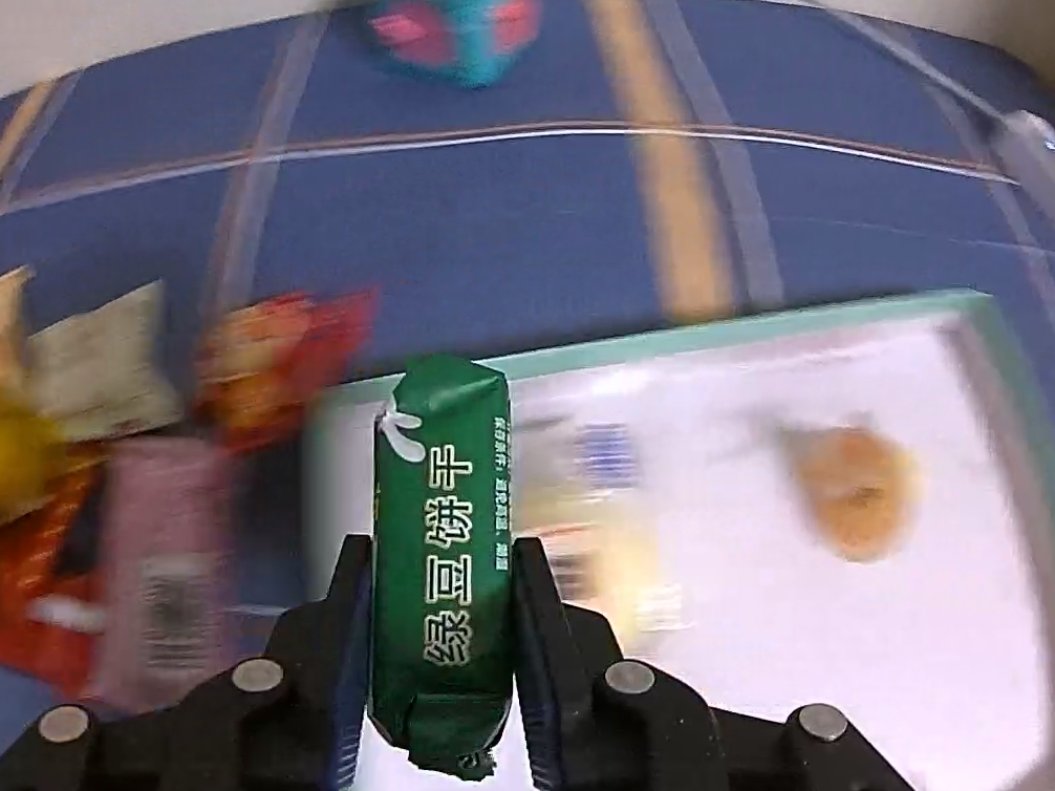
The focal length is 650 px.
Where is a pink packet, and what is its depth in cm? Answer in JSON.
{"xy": [169, 486], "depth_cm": 21.7}
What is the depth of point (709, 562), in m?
0.208
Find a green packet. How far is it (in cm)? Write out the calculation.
Pixel: (443, 656)
Edges: (374, 566), (508, 569)
Apparent size = sqrt((508 - 374)^2 + (569 - 566)^2) = 134 px
Physical size: about 2.2 cm
Distance from the camera = focal length * physical size / apparent size = 650 * 2.2 / 134 = 10.7 cm
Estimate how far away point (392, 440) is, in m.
0.110
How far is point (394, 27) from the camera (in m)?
0.320
